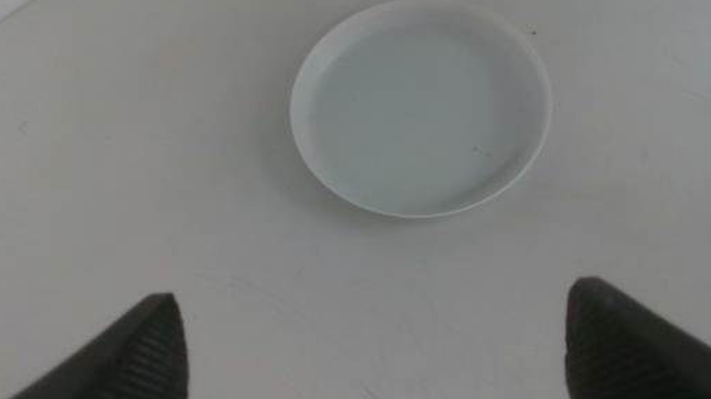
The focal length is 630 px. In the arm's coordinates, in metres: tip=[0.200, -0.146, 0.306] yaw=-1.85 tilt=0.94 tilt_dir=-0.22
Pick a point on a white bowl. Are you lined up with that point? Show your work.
White bowl: pixel (420, 105)
Where the gripper would land if it went straight down: below the image
Error right in the image ≈ 0.019 m
Error up in the image ≈ 0.257 m
Image right, in the arm's axes = (cos(yaw), sin(yaw)) = (cos(-1.85), sin(-1.85)) = (-0.276, -0.961)
Image up, in the arm's axes = (-sin(yaw), cos(yaw)) = (0.961, -0.276)
Move = error right × image right + error up × image up = 0.019 × (-0.276, -0.961) + 0.257 × (0.961, -0.276) = (0.242, -0.089) m
Goal = tip + move = (0.200, -0.146) + (0.242, -0.089) = (0.442, -0.235) m
Length of the move = √(0.242² + (-0.089)²) = 0.258 m
Lined up (within 0.02 m)? 0.258 ≥ 0.02, so no
